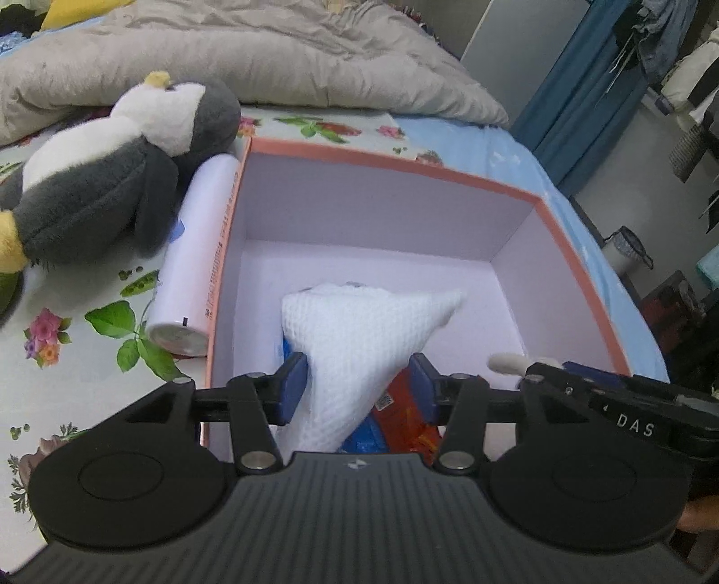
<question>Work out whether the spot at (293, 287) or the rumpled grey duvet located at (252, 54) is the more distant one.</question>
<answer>The rumpled grey duvet located at (252, 54)</answer>
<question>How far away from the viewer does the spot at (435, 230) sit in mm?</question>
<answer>Around 341 millimetres</answer>
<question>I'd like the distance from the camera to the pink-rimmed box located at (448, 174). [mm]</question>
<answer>Around 290 millimetres</answer>
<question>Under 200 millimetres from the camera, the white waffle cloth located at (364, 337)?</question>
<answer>Yes</answer>
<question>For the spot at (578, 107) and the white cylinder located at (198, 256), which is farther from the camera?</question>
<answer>The spot at (578, 107)</answer>
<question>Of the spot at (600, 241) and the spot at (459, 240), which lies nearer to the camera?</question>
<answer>The spot at (459, 240)</answer>
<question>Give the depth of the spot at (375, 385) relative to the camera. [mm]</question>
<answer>Around 147 millimetres</answer>
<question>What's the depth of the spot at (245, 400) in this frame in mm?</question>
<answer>Around 86 millimetres</answer>
